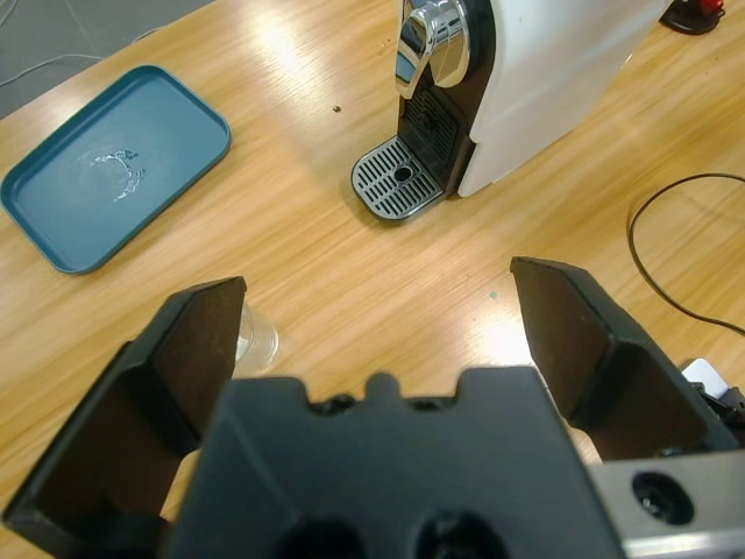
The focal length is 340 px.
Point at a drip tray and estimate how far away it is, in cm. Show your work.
Position in the image: (391, 181)
Endpoints: (368, 154), (416, 212)
Size in the image = √((416 - 368)² + (212 - 154)²) = 75 px
Physical size ≈ 8.2 cm
Depth = focal length × physical size / size in the image = 340 × 8.2 / 75 = 37.2 cm
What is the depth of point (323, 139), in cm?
39.7
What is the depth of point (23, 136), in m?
0.393
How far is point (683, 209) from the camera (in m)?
0.385
